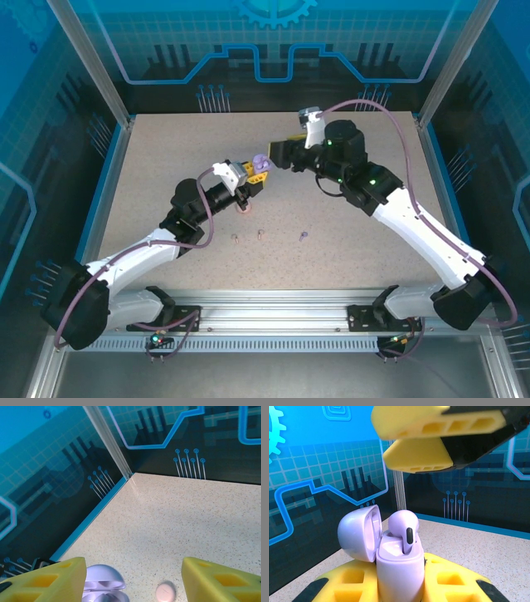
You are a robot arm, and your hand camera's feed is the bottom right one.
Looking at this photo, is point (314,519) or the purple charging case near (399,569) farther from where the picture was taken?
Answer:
Point (314,519).
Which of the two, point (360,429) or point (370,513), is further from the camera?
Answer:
Point (360,429).
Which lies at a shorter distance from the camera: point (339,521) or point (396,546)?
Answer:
Point (396,546).
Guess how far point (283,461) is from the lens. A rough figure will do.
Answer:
~46 centimeters.
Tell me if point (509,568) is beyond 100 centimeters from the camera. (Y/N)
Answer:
N.
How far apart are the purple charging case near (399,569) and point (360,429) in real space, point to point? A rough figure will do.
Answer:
~71 centimeters.
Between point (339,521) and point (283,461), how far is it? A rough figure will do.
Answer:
~28 centimeters.
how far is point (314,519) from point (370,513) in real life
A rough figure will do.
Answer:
~56 centimeters.
